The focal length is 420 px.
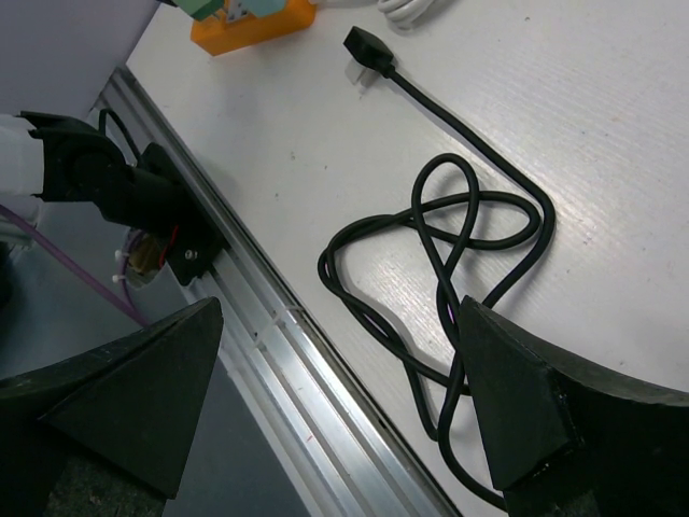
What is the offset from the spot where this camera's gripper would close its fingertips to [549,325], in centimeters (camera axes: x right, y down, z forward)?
(12.8, 2.5, 11.3)

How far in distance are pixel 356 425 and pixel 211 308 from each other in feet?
0.710

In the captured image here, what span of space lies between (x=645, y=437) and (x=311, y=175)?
1.173 ft

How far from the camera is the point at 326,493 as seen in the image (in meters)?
0.321

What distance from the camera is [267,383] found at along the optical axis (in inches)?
14.54

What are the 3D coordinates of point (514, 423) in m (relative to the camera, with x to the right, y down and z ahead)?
(0.037, 0.039, 0.097)

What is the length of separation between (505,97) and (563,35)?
0.054 meters

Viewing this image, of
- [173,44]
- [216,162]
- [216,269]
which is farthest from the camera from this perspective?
[173,44]

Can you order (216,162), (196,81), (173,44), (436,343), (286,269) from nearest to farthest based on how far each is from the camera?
(436,343) → (286,269) → (216,162) → (196,81) → (173,44)

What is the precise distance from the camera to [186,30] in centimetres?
54.7

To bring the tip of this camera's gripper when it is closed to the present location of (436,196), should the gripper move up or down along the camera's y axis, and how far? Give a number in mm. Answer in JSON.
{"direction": "up", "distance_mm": 64}

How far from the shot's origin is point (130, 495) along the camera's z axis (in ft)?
0.299

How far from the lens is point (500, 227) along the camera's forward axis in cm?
28.9

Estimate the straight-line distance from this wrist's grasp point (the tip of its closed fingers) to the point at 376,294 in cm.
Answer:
18.3

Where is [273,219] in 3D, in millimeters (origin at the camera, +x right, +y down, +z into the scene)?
(-75, -36, 403)

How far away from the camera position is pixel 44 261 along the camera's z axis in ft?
2.067

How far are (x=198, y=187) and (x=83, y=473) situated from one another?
1.391ft

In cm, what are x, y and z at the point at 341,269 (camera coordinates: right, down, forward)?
(-0.9, 1.1, 35.1)

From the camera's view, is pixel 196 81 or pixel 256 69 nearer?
pixel 256 69

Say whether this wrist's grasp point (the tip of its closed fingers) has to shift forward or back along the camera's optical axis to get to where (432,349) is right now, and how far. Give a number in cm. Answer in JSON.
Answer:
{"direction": "forward", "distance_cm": 14.8}

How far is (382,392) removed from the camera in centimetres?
31.3

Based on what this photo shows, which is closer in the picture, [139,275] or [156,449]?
[156,449]

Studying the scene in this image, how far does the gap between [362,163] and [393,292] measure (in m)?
0.116

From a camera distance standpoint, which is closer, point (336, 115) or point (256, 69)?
point (336, 115)

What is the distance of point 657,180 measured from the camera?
0.246 meters

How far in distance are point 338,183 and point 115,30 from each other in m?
0.468

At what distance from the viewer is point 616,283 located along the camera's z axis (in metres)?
0.248
